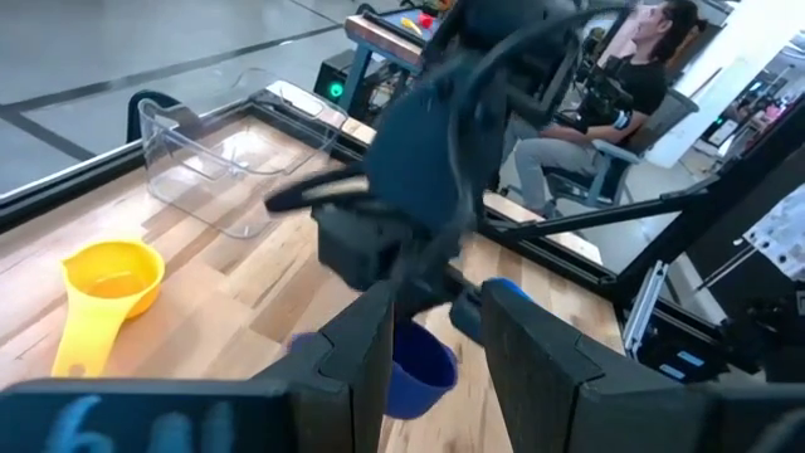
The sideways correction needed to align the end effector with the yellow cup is 28 cm left.
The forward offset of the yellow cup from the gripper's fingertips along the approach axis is 24 cm.
